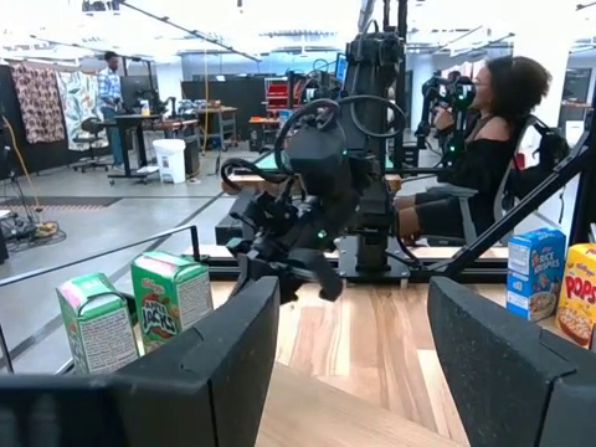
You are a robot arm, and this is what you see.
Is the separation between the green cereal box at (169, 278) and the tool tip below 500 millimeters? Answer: Yes
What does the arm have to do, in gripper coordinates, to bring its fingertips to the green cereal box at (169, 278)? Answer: 152 millimeters to the left / 115 millimeters down / 233 millimeters forward
